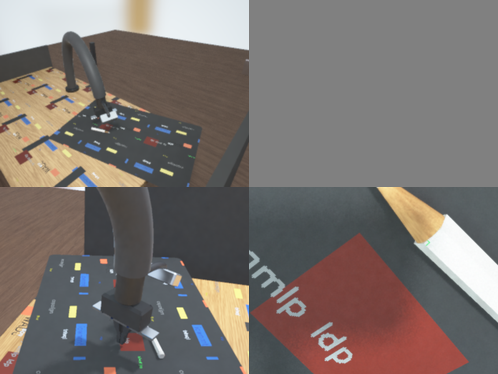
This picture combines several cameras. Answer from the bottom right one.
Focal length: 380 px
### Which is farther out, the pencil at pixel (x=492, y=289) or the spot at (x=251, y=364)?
It would be the spot at (x=251, y=364).

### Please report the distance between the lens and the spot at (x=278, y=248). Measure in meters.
0.107 m from the camera.

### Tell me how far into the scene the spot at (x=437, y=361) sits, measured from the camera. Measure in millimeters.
I'd say 125 mm.

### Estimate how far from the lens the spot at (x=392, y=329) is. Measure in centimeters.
Its depth is about 11.9 cm.

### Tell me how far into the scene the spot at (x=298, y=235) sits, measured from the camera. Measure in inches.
Around 4.1 in.

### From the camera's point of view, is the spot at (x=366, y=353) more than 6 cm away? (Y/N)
Y

